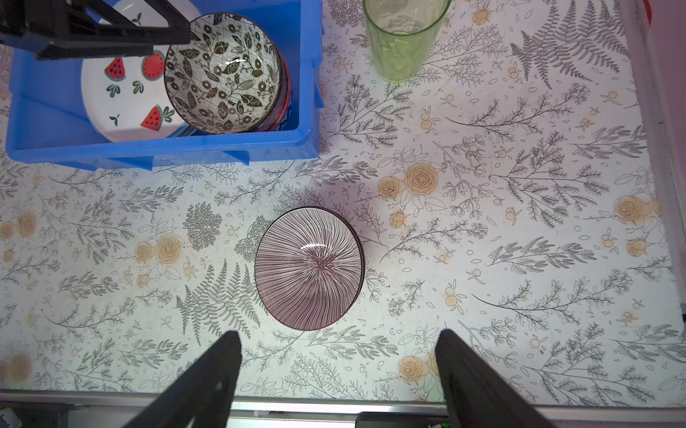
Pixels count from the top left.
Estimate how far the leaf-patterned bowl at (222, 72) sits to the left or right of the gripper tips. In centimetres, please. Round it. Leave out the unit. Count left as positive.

+13

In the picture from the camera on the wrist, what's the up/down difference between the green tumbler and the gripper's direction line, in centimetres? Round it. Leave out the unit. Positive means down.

-12

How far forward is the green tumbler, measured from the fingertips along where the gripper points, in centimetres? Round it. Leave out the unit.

21

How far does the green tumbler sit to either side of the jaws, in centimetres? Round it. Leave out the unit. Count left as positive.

-6

